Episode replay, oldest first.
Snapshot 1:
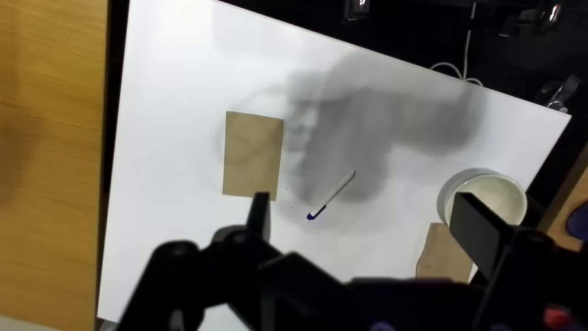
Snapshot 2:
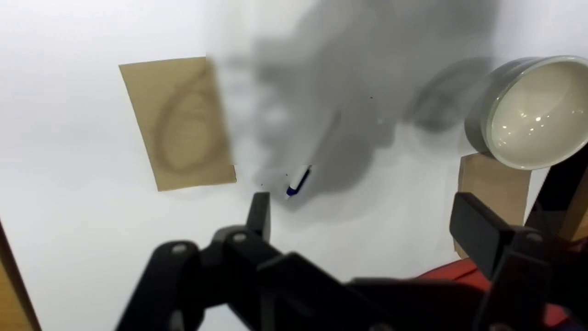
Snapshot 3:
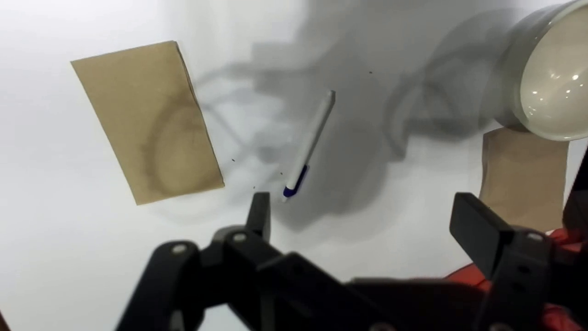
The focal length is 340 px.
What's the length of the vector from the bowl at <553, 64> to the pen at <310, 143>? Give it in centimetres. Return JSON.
{"result_cm": 26.7}
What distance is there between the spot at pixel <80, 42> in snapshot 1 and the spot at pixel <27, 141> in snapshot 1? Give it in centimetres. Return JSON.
{"result_cm": 22.1}
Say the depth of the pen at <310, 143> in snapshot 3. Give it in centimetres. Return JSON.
{"result_cm": 38.0}
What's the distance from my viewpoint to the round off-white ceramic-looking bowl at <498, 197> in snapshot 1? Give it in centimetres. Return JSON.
{"result_cm": 61.7}
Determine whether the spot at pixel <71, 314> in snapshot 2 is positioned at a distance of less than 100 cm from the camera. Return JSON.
{"result": true}
